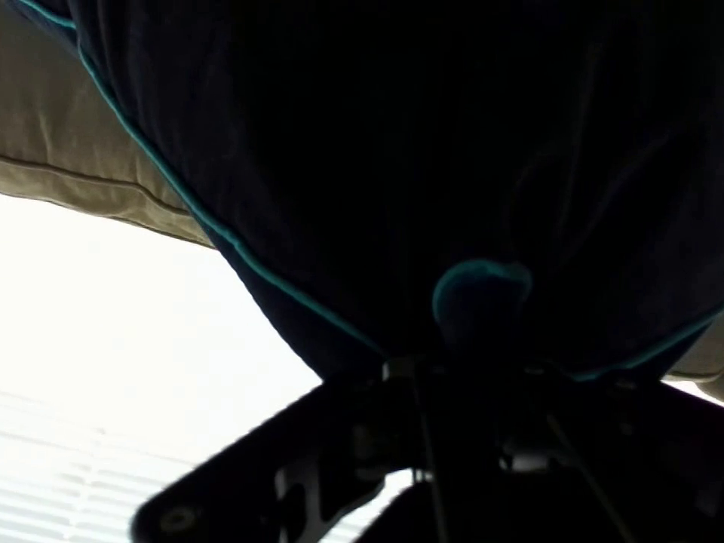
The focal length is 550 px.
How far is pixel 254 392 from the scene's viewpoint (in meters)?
0.929

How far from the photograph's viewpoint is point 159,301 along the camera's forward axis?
34.31 inches

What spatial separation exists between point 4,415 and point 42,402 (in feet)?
0.209

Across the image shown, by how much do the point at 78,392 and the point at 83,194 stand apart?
13.47 inches

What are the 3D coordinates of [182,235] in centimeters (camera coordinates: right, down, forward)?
(-26.8, -5.3, 82.0)

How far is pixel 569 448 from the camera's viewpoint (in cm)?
9.3

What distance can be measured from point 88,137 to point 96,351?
0.362 metres

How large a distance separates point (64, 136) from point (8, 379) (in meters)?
0.432

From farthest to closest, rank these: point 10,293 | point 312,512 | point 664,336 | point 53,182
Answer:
point 10,293 → point 53,182 → point 664,336 → point 312,512

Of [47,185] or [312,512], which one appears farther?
[47,185]

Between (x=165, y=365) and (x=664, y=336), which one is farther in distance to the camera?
(x=165, y=365)

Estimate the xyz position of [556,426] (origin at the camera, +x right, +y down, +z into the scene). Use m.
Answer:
(0.035, 0.028, 0.099)

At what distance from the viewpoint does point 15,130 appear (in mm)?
672

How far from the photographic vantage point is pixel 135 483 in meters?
0.940

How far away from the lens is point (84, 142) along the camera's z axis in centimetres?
69.0

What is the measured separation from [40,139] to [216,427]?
520 millimetres

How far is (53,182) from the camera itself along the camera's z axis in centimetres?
72.4

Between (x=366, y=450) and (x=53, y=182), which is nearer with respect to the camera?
(x=366, y=450)

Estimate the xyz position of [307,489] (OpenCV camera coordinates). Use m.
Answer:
(-0.010, 0.040, 0.100)

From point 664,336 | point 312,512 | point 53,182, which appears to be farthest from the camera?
point 53,182

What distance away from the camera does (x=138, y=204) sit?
768 mm

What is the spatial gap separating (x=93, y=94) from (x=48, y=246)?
0.917 feet

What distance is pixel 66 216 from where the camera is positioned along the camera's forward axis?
0.822 metres
